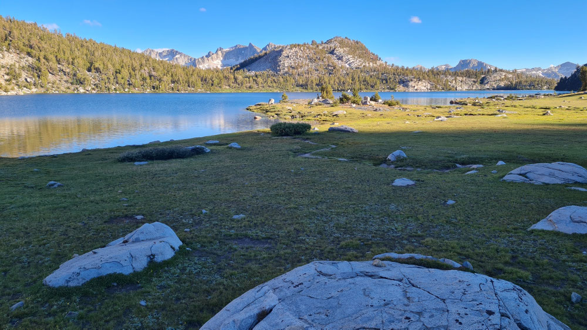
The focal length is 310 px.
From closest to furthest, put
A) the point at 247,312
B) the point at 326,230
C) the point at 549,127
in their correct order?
the point at 247,312, the point at 326,230, the point at 549,127

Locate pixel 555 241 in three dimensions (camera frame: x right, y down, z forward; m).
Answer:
(9.37, 2.75, 11.03)

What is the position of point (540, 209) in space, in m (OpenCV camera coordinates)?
(11.35, 2.05, 14.18)

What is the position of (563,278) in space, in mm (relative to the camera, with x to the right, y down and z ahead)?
(7715, 3250, 8805)

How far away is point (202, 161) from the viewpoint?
2778 centimetres

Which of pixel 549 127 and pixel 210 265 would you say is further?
pixel 549 127

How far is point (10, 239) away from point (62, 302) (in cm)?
592

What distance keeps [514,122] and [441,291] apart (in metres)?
60.4

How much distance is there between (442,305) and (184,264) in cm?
769

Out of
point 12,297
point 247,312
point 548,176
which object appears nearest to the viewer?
point 247,312

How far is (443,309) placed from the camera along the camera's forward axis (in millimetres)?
4805

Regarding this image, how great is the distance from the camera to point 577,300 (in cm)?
773

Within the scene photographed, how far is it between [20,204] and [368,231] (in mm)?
16991

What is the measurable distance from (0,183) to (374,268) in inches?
967

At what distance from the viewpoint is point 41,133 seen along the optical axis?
2044 inches

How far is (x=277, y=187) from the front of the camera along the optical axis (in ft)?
62.3

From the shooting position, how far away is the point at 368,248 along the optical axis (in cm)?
1092

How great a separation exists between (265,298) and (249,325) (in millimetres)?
641

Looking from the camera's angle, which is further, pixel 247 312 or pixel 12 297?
pixel 12 297

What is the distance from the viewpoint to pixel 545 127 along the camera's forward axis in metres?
44.7

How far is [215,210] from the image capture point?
595 inches

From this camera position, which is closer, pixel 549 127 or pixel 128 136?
pixel 549 127

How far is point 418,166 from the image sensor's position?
79.4 ft
